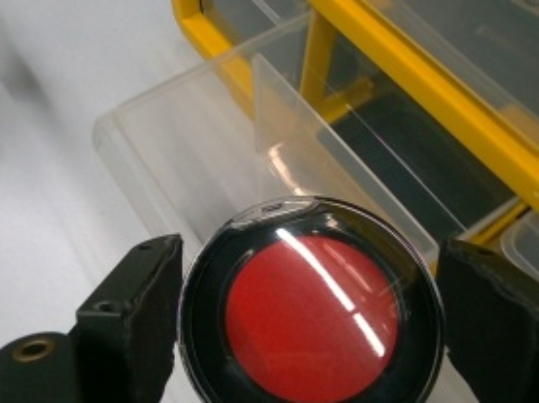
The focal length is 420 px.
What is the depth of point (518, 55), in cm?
13.8
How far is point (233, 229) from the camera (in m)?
0.093
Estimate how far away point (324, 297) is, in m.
0.088
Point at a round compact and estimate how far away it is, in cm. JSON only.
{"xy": [311, 316], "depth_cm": 8.6}
